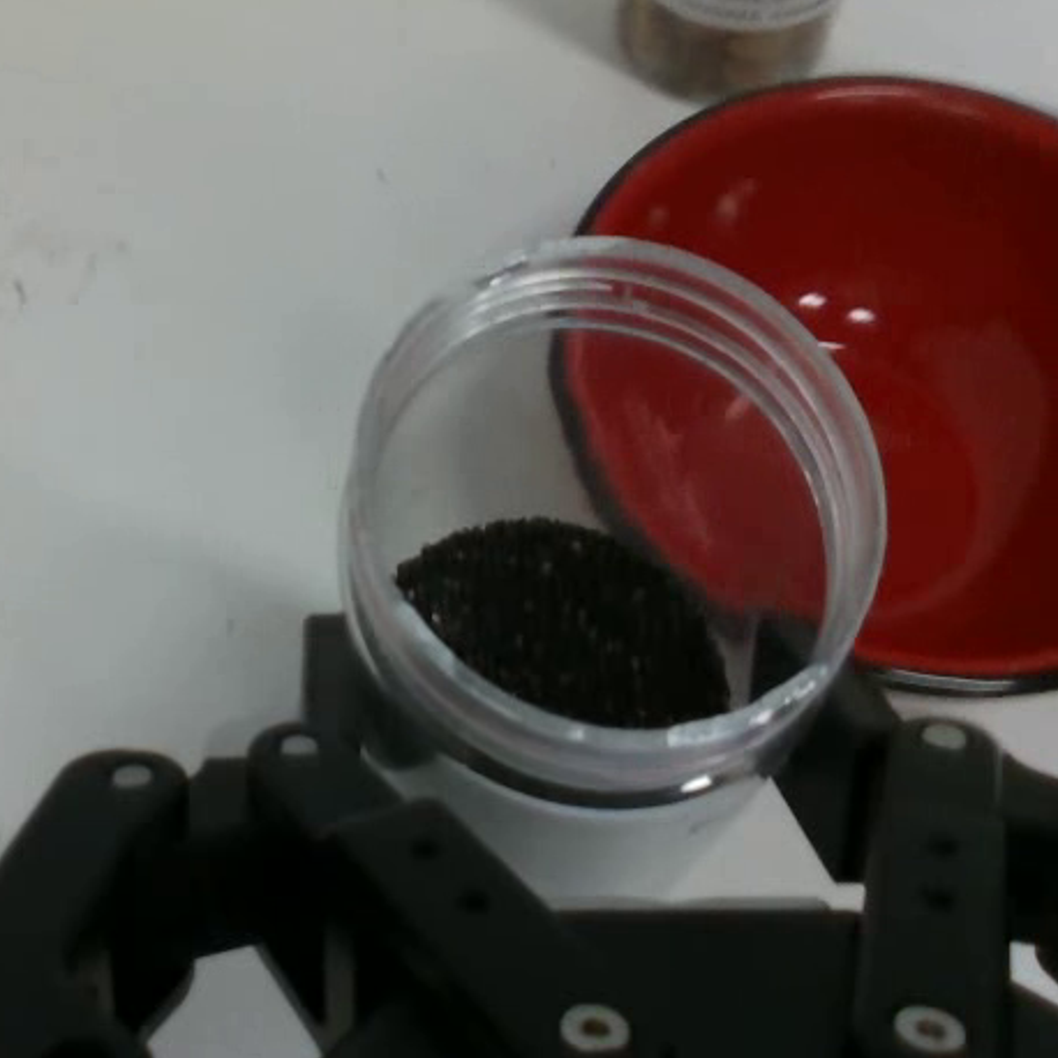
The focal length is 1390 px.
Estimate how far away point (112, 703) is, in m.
0.332
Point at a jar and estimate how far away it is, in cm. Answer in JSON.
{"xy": [698, 31], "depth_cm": 38.3}
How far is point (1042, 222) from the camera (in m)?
0.331
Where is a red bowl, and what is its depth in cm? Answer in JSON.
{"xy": [899, 209], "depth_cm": 34.5}
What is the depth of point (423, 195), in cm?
39.5
